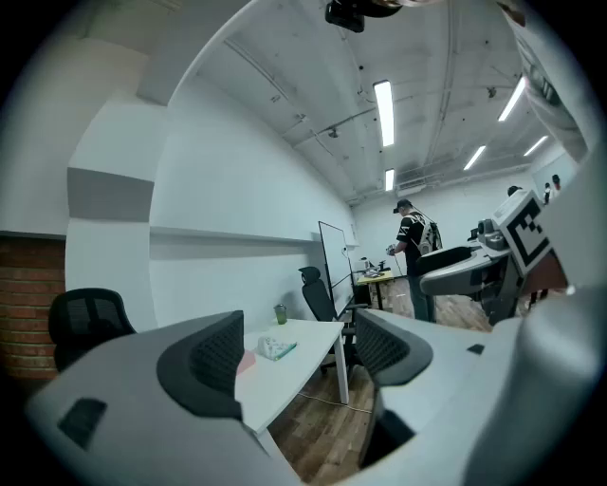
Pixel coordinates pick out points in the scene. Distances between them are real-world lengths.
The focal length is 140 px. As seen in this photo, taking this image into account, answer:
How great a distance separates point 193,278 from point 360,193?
446.2 cm

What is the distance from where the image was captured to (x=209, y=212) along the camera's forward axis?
2.527 ft

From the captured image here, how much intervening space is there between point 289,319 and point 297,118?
227.7 cm

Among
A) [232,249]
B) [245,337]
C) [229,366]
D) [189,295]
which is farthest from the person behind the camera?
[232,249]

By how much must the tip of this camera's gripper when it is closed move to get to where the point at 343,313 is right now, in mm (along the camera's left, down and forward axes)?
(-811, 1388, 2533)

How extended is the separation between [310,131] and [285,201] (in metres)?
1.206

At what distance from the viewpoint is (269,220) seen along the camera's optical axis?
1.236 metres

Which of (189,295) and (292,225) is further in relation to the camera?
(292,225)

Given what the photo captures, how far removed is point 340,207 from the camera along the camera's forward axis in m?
3.636

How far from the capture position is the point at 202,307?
743mm

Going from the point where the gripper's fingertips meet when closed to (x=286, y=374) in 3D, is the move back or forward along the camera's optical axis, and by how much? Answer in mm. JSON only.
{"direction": "forward", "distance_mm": 343}

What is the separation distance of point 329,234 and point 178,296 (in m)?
1.805

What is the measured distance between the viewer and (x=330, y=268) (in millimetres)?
1783

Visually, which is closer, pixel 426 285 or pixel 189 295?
pixel 426 285

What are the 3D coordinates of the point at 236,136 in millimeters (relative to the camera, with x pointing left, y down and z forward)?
(602, -962, 1057)

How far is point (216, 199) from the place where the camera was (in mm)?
828

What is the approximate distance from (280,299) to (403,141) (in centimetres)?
357.6

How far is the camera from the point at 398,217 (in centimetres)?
409.6

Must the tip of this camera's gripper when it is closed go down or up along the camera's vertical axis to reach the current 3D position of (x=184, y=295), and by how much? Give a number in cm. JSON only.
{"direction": "down", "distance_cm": 26.2}

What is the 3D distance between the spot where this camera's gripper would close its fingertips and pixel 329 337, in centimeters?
78.5

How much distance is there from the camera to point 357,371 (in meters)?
1.124

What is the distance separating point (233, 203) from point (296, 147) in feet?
5.418

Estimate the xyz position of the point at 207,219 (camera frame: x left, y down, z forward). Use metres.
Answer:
(0.566, -0.132, 0.751)

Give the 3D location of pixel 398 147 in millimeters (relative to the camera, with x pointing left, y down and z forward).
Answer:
(-2032, -2008, 2376)

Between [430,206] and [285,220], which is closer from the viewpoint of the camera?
[285,220]

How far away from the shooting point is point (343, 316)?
2.602 meters

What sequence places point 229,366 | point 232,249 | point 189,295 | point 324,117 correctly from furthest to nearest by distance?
point 324,117 > point 232,249 > point 189,295 > point 229,366
